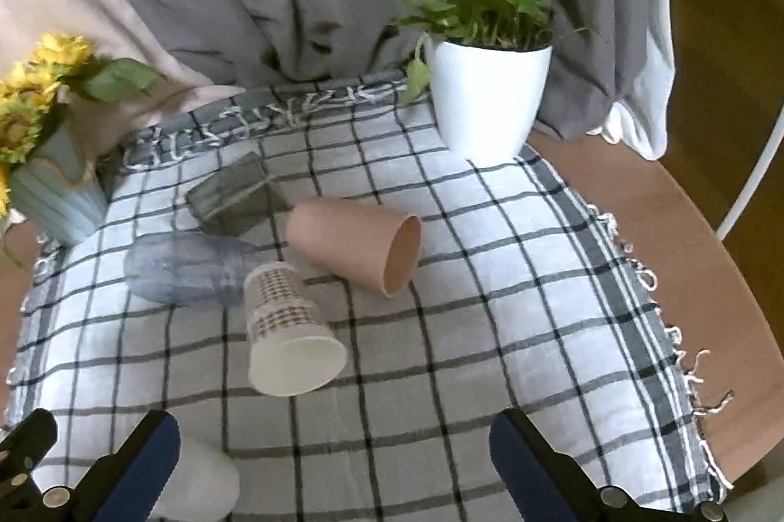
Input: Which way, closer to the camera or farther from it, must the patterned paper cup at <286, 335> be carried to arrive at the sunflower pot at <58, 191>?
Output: Farther
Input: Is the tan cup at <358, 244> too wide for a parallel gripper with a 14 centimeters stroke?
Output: No
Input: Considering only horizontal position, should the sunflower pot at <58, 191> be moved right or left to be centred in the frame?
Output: Right
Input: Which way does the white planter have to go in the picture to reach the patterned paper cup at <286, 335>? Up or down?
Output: Down
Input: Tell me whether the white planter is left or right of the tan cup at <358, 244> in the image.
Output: Right
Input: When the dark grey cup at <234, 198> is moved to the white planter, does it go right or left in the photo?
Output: Right
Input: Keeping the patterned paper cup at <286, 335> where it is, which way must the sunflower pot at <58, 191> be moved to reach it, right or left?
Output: Right
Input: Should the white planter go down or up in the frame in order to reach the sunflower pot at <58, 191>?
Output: Down
